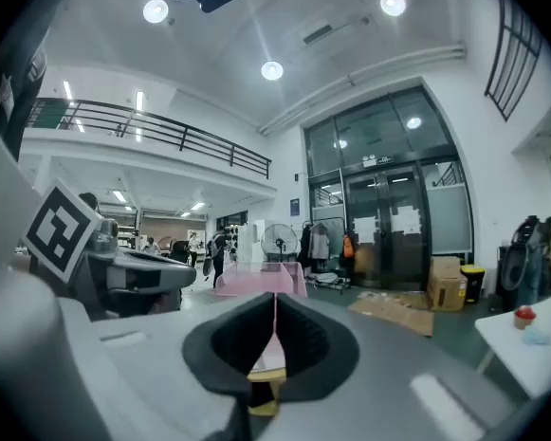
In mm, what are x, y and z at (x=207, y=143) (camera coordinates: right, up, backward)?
(-1673, 1896, -3112)

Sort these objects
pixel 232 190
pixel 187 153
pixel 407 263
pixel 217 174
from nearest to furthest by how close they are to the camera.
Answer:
pixel 407 263, pixel 187 153, pixel 217 174, pixel 232 190

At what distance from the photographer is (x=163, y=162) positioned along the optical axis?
2.202 m

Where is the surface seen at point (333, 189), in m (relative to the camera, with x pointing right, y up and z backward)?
(1.436, 0.785, -3.389)

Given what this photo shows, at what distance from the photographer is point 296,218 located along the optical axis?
365.3 centimetres

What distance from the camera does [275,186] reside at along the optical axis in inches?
169.26

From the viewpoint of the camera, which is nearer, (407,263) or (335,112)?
(407,263)

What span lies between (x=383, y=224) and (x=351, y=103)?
3190 mm

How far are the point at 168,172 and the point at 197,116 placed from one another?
1836 mm

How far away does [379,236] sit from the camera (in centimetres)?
251.3

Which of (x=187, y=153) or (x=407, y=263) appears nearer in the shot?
(x=407, y=263)

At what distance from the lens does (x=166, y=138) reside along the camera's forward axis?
7.836 feet

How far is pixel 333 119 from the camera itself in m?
3.460

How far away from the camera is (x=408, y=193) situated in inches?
85.92

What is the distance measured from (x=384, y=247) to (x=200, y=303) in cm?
362.7

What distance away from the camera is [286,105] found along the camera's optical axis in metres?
3.560

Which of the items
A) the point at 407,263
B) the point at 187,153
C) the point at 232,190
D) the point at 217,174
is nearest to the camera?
the point at 407,263

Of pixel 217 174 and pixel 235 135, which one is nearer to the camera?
pixel 217 174

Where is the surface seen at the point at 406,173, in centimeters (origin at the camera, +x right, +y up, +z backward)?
(261.3, 97.3, -220.8)

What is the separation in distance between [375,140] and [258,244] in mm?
3958

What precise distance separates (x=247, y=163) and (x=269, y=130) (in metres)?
1.579

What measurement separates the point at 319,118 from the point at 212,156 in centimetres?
316.9

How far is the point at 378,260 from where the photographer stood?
2467 mm
